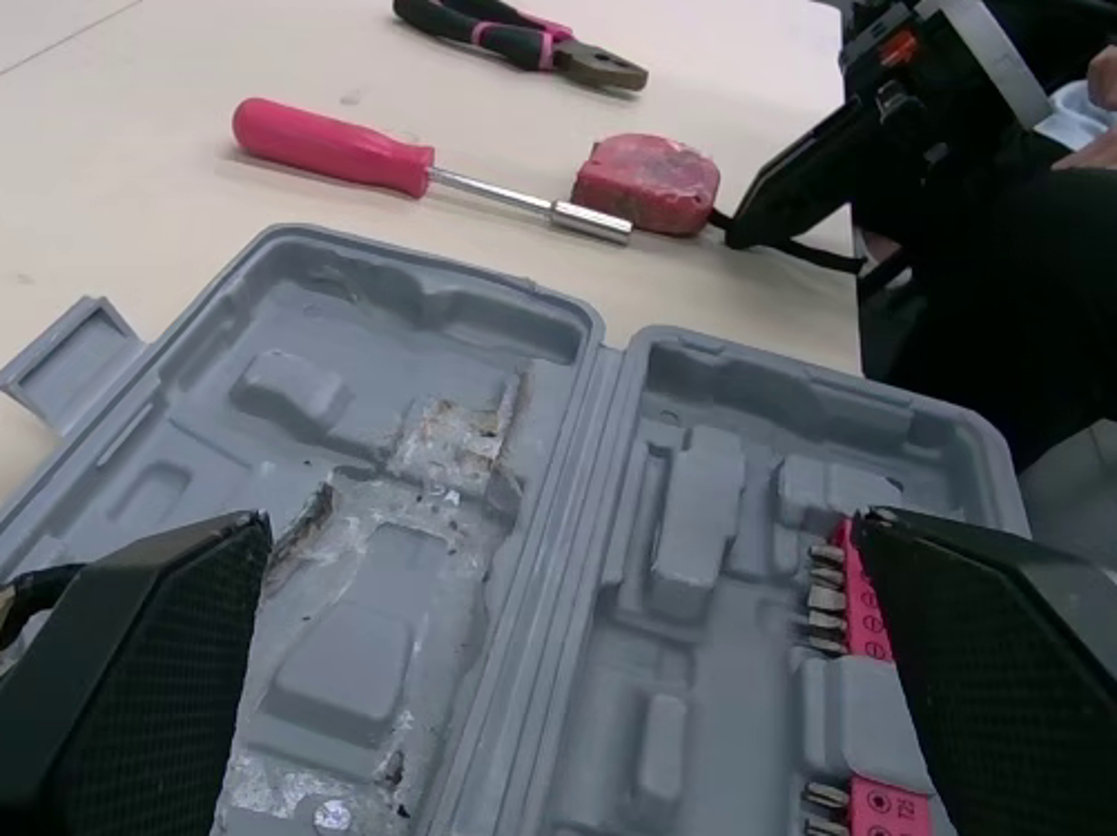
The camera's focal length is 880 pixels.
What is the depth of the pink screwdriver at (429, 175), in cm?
36.6
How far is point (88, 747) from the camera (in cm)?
6.0
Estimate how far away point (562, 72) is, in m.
0.490
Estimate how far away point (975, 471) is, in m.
0.262
